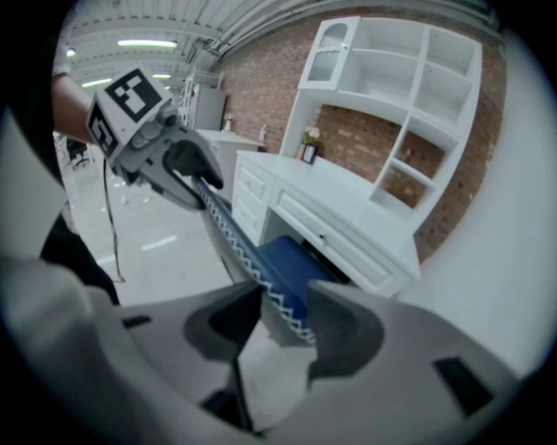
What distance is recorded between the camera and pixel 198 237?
1013mm

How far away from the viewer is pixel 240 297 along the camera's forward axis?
7.7cm

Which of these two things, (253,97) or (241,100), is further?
(241,100)

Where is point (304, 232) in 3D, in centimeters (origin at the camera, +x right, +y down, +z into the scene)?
(8.3, 5.7, 50.6)

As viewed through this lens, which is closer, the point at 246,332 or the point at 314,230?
the point at 246,332

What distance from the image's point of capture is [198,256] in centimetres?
88.0

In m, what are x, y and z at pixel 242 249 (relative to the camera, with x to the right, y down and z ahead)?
(-0.037, 0.029, 0.113)

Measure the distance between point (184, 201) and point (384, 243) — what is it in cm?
46.9

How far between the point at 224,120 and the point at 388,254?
304.3 centimetres

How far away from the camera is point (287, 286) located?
103 millimetres

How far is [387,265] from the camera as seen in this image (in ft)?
1.004

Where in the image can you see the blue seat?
(291, 259)

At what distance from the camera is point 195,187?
181 millimetres

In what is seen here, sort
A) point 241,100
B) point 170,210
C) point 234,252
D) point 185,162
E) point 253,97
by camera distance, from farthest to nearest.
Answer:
point 241,100 > point 253,97 > point 170,210 > point 185,162 > point 234,252

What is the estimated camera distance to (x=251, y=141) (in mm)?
1530

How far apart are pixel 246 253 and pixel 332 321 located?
0.279ft

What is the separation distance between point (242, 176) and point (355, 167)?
816 mm

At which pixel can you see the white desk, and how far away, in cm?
(349, 227), 37.7 cm

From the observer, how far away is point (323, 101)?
777 millimetres
